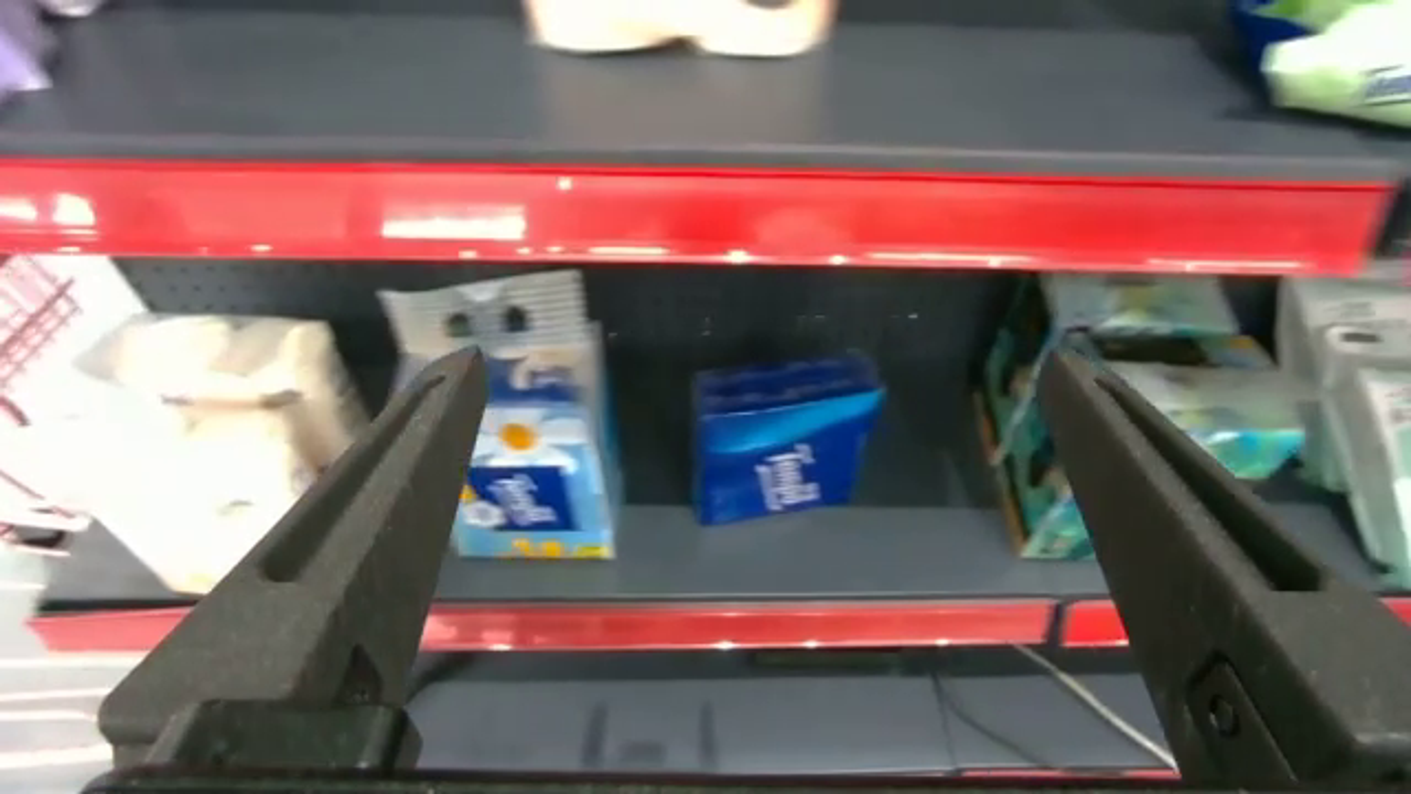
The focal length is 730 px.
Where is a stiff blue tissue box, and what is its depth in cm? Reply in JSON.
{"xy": [785, 415], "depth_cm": 56.8}
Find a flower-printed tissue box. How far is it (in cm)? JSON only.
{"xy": [541, 495], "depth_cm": 56.9}
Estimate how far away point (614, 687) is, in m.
0.956
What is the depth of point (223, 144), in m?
0.311
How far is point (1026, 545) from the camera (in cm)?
63.7
